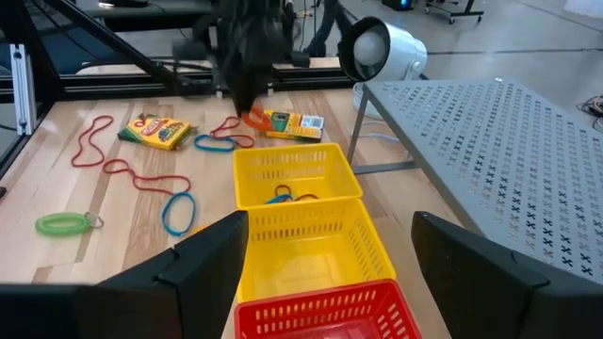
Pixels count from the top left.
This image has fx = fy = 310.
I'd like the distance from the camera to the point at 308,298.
27.7cm
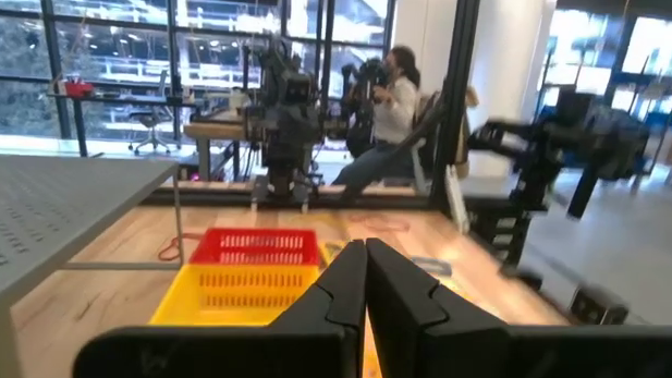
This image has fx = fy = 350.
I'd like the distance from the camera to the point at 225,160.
293.6cm
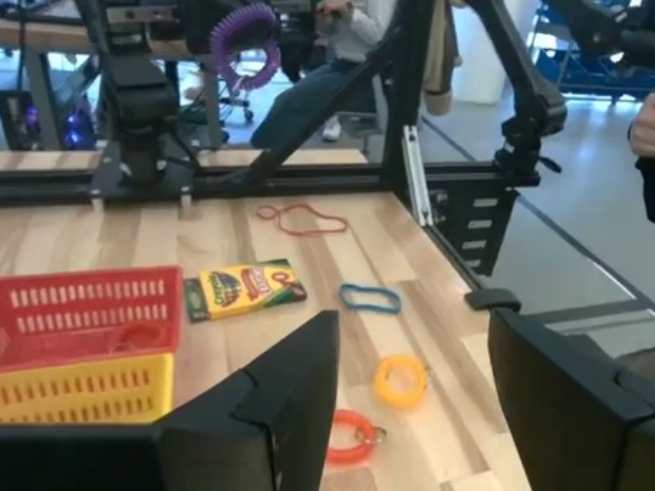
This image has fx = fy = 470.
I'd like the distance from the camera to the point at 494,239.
82.2cm
